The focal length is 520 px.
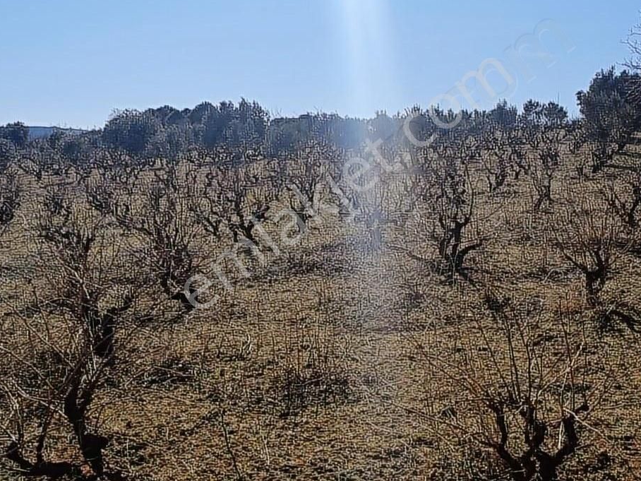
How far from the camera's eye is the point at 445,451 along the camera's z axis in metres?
3.29

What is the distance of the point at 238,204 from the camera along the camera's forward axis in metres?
9.53

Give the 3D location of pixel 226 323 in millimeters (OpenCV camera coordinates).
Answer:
(-999, 876, 5890)

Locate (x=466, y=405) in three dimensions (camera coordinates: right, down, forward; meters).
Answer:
(1.04, 1.16, 3.76)

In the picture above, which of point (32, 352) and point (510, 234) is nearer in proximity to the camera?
point (32, 352)

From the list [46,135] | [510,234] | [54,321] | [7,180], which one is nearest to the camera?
[54,321]

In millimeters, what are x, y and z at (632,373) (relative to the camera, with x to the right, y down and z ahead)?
(2423, 1025, 4001)

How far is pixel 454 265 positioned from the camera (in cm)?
693

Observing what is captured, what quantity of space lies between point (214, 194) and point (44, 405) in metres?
10.4

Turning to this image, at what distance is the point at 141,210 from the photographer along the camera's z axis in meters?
11.6

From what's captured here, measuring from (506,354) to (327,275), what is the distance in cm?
332

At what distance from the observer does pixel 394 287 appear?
6.75 m

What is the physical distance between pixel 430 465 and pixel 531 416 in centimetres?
82

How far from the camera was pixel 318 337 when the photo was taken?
528cm

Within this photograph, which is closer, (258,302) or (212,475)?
(212,475)

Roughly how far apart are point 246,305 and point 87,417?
2782 mm

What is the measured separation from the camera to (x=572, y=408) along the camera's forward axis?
3070 mm

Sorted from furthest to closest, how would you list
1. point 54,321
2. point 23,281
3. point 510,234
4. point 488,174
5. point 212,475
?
point 488,174 > point 510,234 > point 23,281 > point 54,321 > point 212,475

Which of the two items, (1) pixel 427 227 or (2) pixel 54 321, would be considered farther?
(1) pixel 427 227

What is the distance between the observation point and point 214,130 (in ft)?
143

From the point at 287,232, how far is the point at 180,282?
152 inches

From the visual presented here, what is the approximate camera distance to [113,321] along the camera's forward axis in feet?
15.2

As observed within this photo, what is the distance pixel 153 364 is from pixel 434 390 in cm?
250
